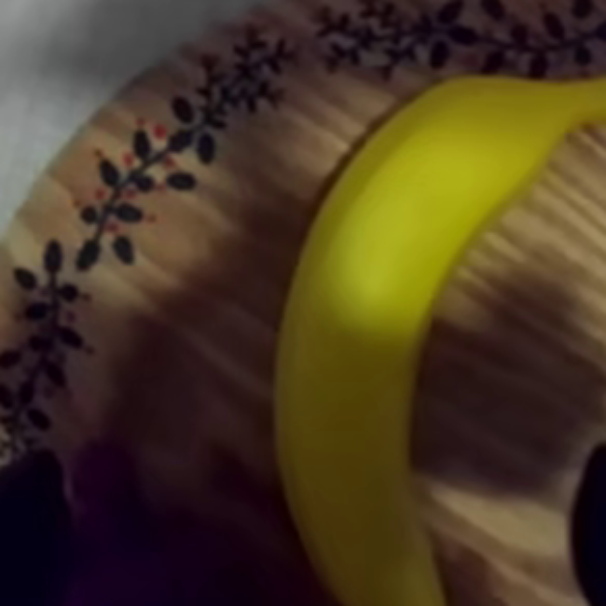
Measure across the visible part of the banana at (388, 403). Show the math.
True span ≈ 12.6 cm
Edges: (324, 583), (504, 79)
Span in pixels = √((504 − 324)² + (583 − 79)²) = 535 px
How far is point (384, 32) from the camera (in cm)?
19.2
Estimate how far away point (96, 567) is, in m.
0.173
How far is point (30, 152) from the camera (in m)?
0.209
